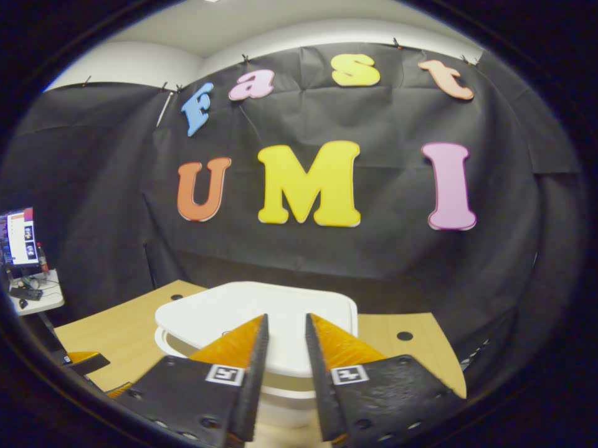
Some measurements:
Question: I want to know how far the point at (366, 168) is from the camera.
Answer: 0.572 m.

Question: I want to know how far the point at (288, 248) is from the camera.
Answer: 0.673 m.

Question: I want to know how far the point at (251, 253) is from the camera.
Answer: 0.720 m.

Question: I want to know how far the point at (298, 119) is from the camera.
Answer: 0.635 m.

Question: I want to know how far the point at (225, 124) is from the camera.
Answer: 0.743 m.

